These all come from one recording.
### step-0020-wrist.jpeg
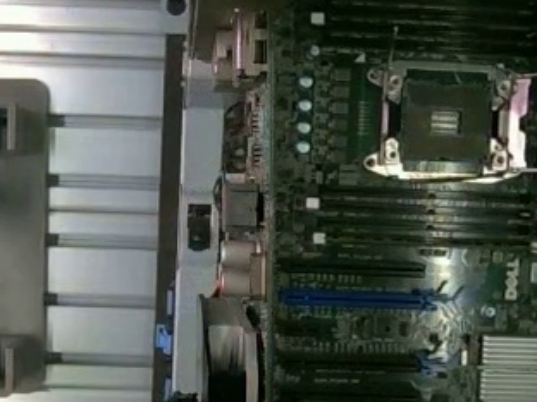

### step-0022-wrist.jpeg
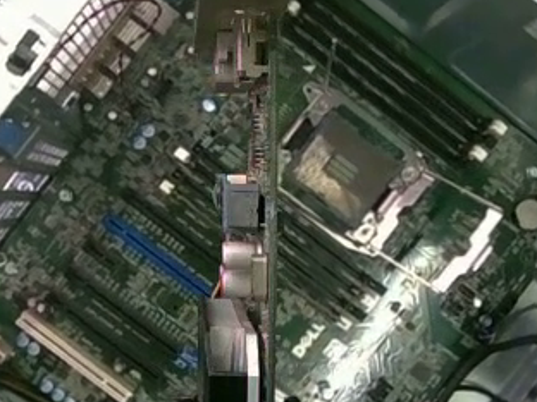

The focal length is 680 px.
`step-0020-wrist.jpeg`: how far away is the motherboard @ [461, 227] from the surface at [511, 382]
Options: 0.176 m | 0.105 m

0.105 m

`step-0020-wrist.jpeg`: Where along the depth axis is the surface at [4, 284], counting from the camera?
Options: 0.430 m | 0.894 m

0.430 m

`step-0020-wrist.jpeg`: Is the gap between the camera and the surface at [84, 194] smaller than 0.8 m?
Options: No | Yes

Yes

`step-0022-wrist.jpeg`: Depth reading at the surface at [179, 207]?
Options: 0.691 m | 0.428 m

0.428 m

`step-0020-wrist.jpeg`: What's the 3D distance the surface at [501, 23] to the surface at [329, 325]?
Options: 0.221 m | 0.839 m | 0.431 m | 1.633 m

0.221 m

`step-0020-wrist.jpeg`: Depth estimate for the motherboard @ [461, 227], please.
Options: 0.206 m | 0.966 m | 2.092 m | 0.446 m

0.446 m

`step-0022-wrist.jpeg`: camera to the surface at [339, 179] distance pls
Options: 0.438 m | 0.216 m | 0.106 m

0.438 m

